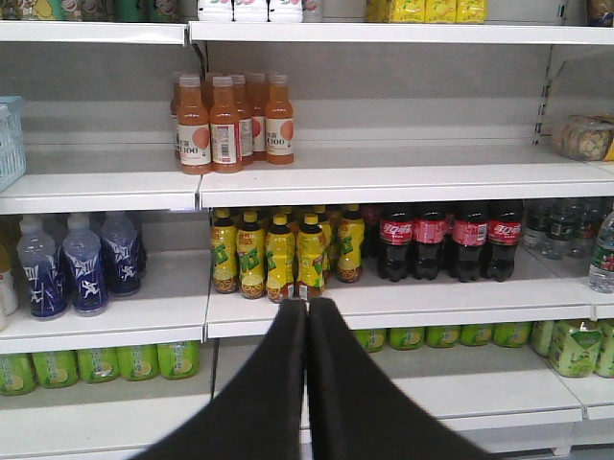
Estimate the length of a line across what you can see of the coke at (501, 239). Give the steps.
Physical span ≈ 7.3 cm
Edges: (487, 237), (518, 242)
Span in pixels = √((518 - 487)² + (242 - 237)²) = 31 px
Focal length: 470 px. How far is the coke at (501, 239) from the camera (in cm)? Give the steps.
Distance = focal length × physical span / span in pixels = 470 × 7.3 / 31 = 110.7 cm
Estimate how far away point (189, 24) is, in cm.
78.6
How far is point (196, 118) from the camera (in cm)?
96.1
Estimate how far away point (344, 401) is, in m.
0.07
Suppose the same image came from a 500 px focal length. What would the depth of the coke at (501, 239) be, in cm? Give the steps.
Distance = focal length × physical span / span in pixels = 500 × 7.3 / 31 = 117.7 cm
